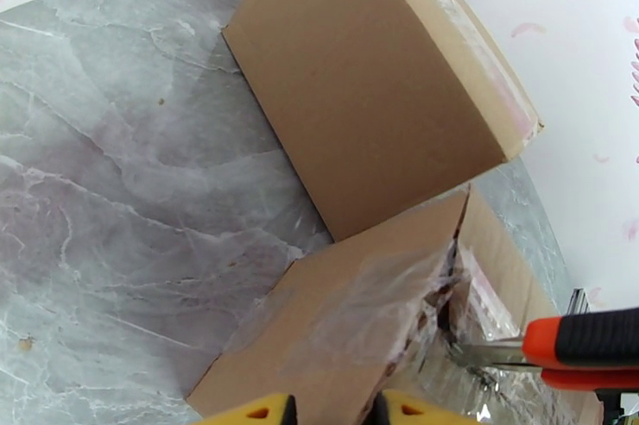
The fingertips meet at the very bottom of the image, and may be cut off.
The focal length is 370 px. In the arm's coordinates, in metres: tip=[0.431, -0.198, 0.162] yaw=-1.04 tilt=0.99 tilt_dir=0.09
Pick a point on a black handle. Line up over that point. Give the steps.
Black handle: pixel (622, 328)
Where the gripper would land: (331, 402)
Error right in the picture: about 0.031 m
Error up in the picture: about 0.012 m
Picture right, in the arm's axes = (cos(yaw), sin(yaw)) = (cos(-1.04), sin(-1.04)) = (0.506, -0.862)
Picture up, in the arm's axes = (-sin(yaw), cos(yaw)) = (0.862, 0.506)
Move = error right * picture right + error up * picture up = 0.031 * (0.506, -0.862) + 0.012 * (0.862, 0.506) = (0.026, -0.021) m
Target = tip + move = (0.431, -0.198) + (0.026, -0.021) = (0.457, -0.219) m
Distance to move = sqrt(0.026^2 + (-0.021)^2) = 0.033 m
Lined up before moving (within 0.02 m)? 0.033 >= 0.02, so no
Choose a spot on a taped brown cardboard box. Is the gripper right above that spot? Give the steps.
Taped brown cardboard box: pixel (339, 362)
Where the gripper would land: (331, 402)
Error right in the picture: about 0.013 m
Error up in the picture: about 0.012 m
Picture right, in the arm's axes = (cos(yaw), sin(yaw)) = (cos(-1.04), sin(-1.04)) = (0.506, -0.862)
Picture up, in the arm's axes = (-sin(yaw), cos(yaw)) = (0.862, 0.506)
Move = error right * picture right + error up * picture up = 0.013 * (0.506, -0.862) + 0.012 * (0.862, 0.506) = (0.017, -0.005) m
Target = tip + move = (0.431, -0.198) + (0.017, -0.005) = (0.448, -0.203) m
Distance to move = sqrt(0.017^2 + (-0.005)^2) = 0.018 m
Lined up (within 0.02 m)? 0.018 < 0.02, so yes
